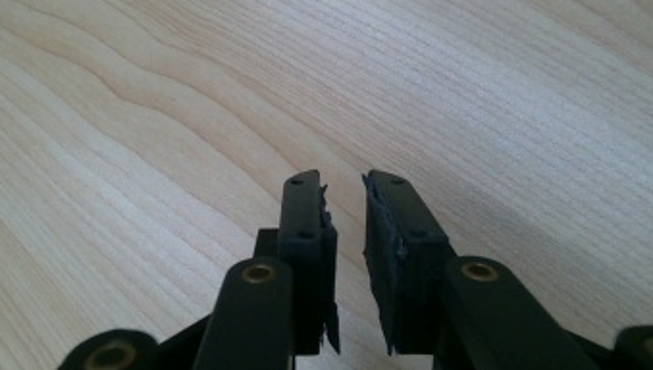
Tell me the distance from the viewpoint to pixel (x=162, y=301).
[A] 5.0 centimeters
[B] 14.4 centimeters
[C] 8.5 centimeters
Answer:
[B] 14.4 centimeters
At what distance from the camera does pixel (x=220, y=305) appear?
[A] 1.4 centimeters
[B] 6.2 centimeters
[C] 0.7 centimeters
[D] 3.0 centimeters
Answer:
[B] 6.2 centimeters
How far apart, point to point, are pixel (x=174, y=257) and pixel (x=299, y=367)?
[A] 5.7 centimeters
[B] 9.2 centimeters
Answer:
[A] 5.7 centimeters
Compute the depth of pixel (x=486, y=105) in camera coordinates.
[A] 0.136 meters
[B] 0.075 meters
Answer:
[A] 0.136 meters
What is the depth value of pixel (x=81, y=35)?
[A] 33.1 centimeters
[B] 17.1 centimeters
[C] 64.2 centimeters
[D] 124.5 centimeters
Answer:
[B] 17.1 centimeters
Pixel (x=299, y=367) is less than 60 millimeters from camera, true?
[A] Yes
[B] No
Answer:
[B] No
